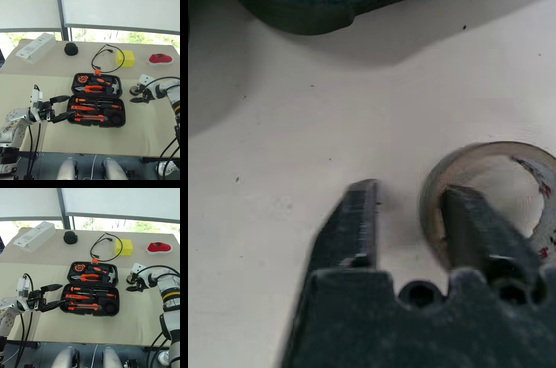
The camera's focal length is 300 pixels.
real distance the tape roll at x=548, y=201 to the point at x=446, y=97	0.058 metres
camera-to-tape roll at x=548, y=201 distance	0.116 metres
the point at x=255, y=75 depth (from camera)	0.105 metres
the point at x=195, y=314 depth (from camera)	0.104 metres
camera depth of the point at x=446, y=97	0.114 metres
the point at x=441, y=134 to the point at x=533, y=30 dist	0.060 metres
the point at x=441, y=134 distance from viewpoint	0.113 metres
